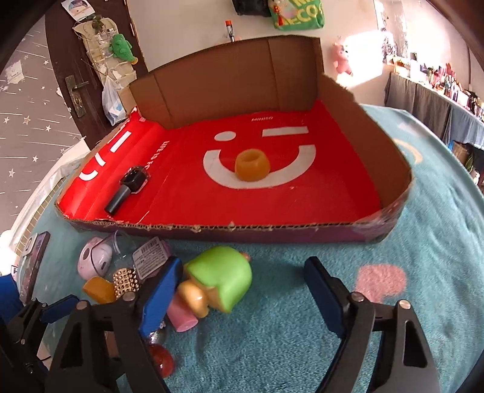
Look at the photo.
Q: Using a camera frame where z increases straight out from the lens, is the z value of the green-capped toy larger than that of the orange cup?
A: no
Q: Pulled directly away from the camera, would the orange cup lead the way ahead of the green-capped toy?
A: yes
